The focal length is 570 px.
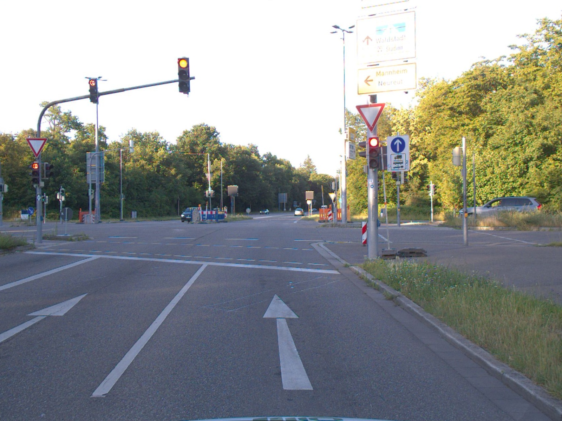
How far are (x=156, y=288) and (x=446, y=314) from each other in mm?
5188

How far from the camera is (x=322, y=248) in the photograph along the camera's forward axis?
18558 mm

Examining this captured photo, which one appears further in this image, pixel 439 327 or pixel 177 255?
pixel 177 255

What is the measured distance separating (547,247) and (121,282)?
42.0 feet

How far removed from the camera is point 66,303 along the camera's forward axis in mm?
8621

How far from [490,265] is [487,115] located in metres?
48.2

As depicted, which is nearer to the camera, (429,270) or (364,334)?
(364,334)

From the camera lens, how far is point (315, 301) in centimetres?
906

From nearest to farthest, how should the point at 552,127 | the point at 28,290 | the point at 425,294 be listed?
the point at 425,294 < the point at 28,290 < the point at 552,127

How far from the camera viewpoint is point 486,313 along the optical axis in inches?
275

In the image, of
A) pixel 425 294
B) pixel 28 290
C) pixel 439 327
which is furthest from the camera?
pixel 28 290

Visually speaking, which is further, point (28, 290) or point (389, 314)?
point (28, 290)

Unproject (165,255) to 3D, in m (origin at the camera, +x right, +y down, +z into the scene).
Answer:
(-3.38, 1.25, 16.52)

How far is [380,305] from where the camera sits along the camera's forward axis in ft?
28.8

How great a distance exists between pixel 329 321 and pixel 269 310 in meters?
1.07

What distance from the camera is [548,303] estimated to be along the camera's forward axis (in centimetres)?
788

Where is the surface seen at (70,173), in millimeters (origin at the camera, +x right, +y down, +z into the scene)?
(-28277, -4766, 75678)

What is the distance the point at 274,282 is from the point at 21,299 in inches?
177

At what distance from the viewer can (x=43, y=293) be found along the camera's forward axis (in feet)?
31.6

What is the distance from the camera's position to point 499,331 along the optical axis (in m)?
6.32

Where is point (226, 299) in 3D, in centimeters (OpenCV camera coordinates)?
(-87, 137, 908)

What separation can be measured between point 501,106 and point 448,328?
5082cm

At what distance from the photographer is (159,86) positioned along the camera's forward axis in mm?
20218
